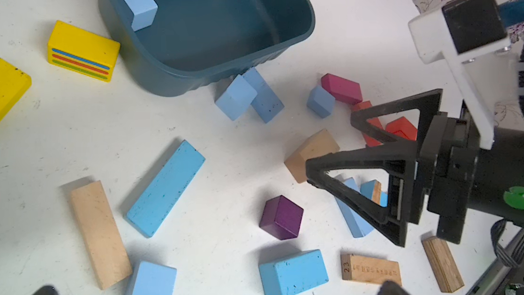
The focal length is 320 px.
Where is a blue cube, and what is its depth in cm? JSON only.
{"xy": [148, 293], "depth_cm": 23.7}
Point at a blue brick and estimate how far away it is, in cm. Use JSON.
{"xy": [148, 212], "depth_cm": 27.2}
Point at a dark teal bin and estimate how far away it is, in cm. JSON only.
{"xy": [236, 12], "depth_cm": 42.9}
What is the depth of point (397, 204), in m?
0.22
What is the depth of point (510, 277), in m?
0.46
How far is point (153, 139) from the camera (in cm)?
31.3
